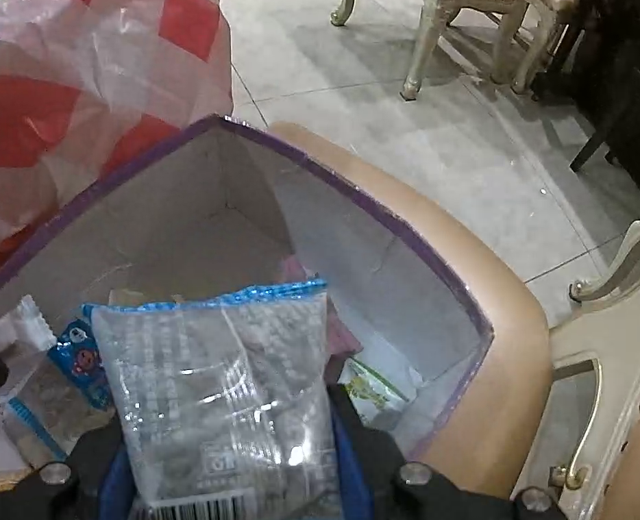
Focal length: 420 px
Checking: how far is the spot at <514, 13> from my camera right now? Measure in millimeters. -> approximately 1159 mm
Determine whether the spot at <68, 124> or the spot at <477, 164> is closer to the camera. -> the spot at <68, 124>
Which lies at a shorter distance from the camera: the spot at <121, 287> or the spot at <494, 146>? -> the spot at <121, 287>
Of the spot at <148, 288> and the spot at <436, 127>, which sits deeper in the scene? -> the spot at <436, 127>
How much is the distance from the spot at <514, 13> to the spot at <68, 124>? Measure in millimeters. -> approximately 1493 mm
